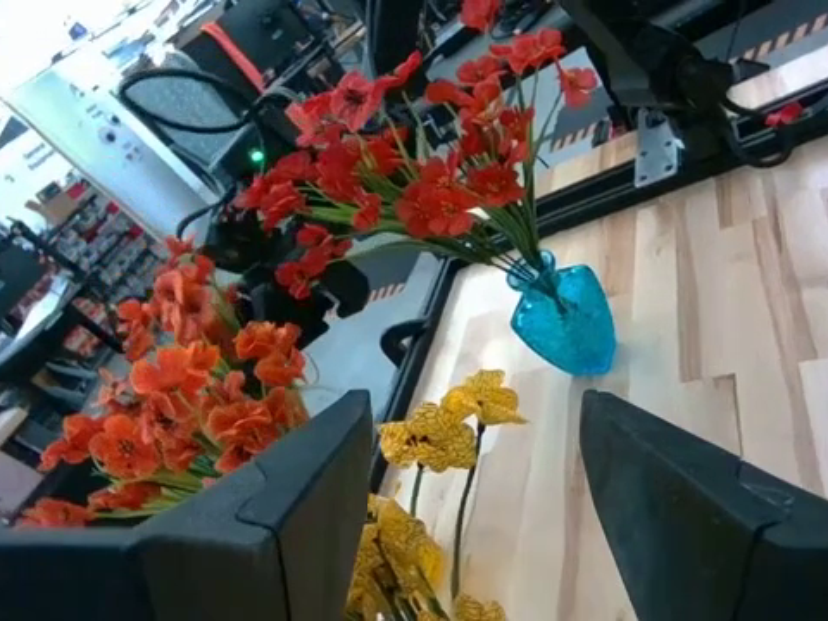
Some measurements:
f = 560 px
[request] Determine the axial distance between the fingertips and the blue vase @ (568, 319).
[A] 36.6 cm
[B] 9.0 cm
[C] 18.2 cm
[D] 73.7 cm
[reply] [A] 36.6 cm
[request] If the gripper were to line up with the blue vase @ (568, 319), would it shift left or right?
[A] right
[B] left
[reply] [A] right
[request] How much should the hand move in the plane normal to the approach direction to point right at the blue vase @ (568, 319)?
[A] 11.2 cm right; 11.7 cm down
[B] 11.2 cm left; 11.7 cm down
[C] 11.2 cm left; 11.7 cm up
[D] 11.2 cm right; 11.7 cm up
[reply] [A] 11.2 cm right; 11.7 cm down
